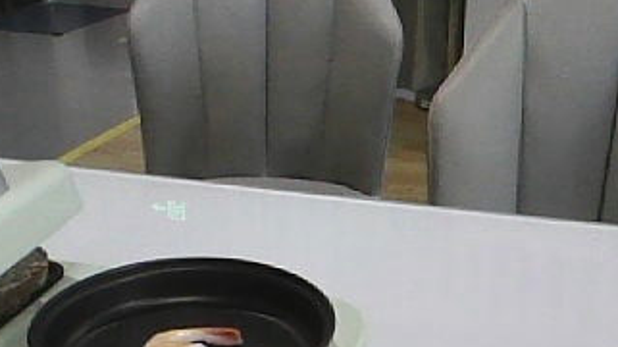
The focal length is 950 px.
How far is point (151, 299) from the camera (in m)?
0.58
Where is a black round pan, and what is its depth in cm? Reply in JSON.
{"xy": [89, 332], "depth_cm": 54.5}
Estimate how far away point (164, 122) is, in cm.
172.6
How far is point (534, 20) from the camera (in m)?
1.30
